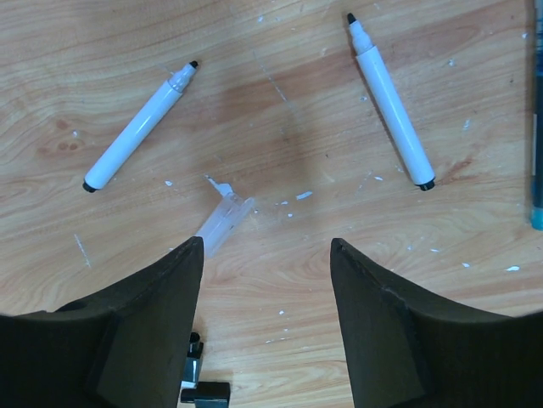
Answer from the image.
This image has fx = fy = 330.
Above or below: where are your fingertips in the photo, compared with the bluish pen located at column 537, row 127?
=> The fingertips appear below the bluish pen located at column 537, row 127 in the photo.
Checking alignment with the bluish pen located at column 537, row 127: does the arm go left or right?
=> From what I can see, right.
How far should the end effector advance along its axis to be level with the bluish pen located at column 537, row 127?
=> 39 millimetres in the pointing direction.
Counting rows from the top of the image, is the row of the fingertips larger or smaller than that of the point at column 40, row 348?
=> The row number is smaller for the fingertips.
